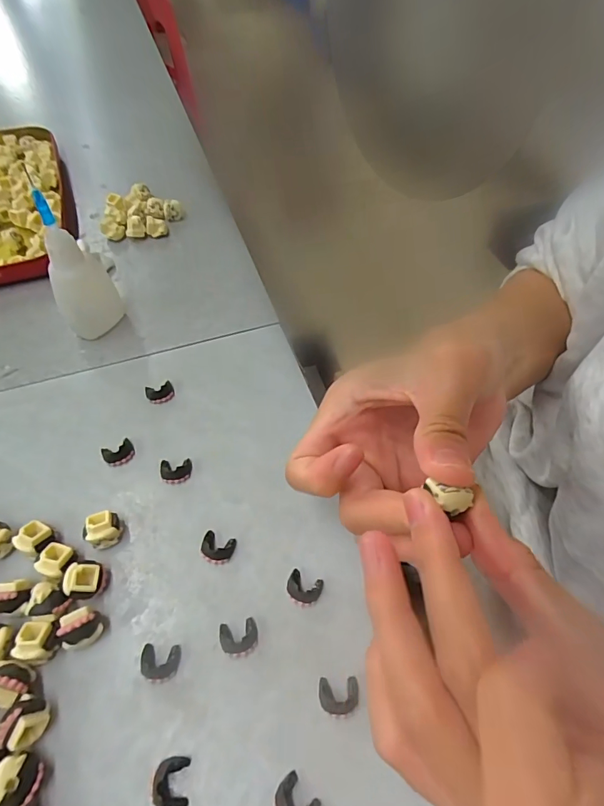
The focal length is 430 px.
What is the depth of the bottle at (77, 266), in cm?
25.2
